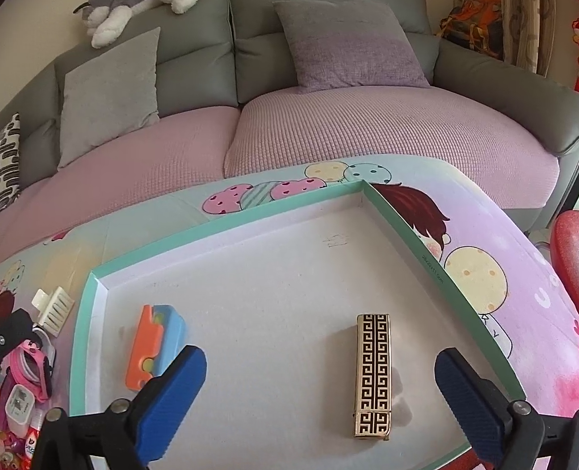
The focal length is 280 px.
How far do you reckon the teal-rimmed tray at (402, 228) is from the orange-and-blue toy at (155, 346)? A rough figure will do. 0.21 m.
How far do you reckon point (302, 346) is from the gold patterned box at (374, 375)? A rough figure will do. 0.05 m.
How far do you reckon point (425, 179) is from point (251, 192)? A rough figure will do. 0.21 m.
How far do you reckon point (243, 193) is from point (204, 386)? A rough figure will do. 0.22 m.
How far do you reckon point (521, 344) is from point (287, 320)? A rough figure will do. 0.18 m.
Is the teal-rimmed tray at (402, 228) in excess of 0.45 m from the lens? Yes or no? No.
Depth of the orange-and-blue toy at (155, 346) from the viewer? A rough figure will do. 0.16 m.
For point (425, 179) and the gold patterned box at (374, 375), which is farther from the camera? Point (425, 179).
